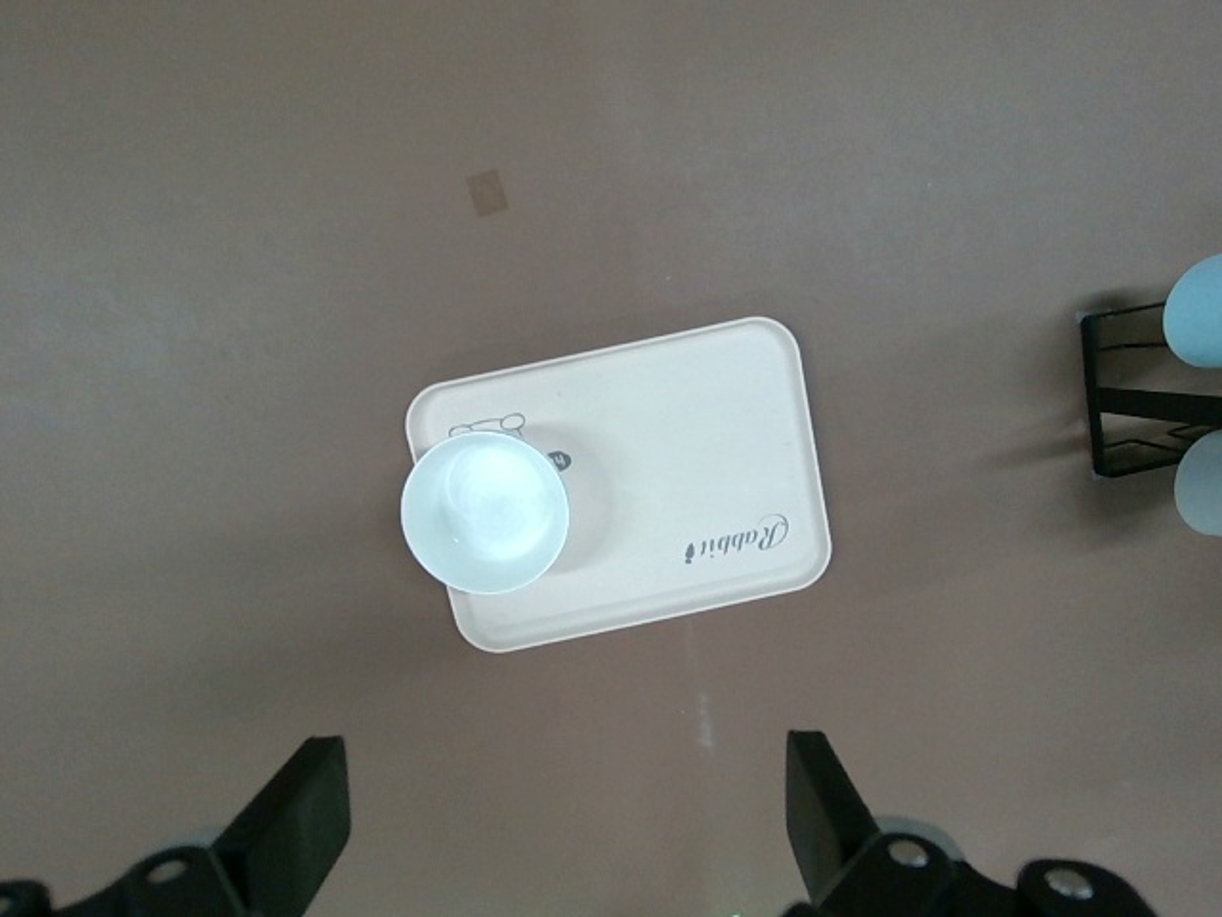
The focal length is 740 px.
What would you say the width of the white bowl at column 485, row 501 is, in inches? About 4.7 inches.
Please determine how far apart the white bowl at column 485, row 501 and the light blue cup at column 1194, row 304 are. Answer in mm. About 504 millimetres.
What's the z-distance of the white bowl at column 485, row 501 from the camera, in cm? About 56.7 centimetres.
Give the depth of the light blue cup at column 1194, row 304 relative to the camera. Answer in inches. About 18.9 inches.
